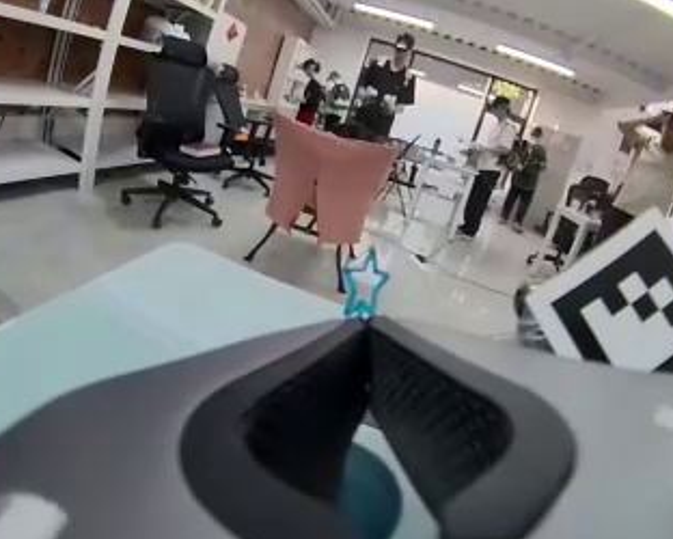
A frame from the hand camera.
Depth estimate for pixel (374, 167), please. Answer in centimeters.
146.6
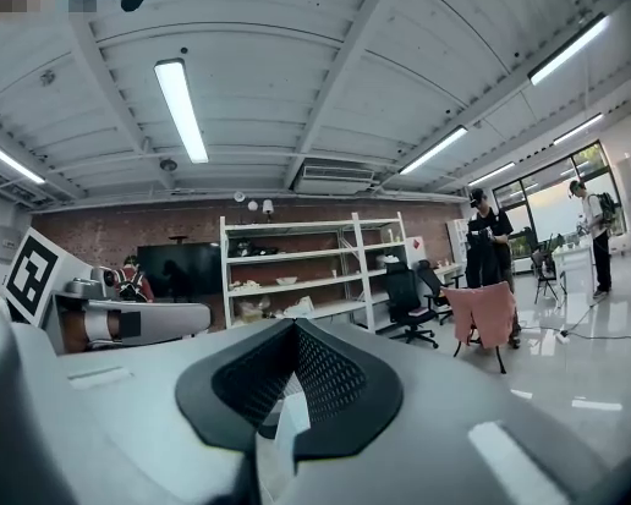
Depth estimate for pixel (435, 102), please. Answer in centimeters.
158.9
